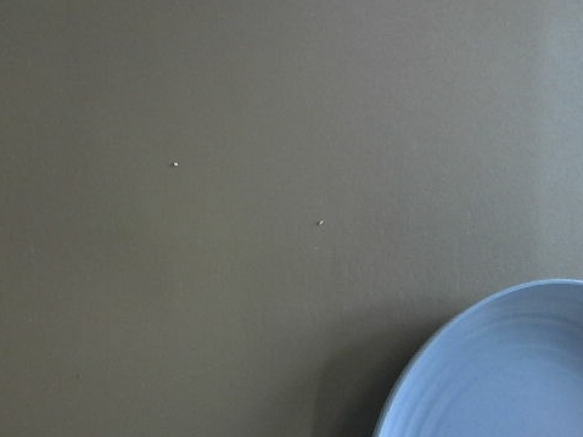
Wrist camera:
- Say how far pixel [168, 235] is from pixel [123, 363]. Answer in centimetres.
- around 6.3 centimetres
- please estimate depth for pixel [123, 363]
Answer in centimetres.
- around 26.1 centimetres
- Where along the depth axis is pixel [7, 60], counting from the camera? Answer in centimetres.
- around 25.9 centimetres
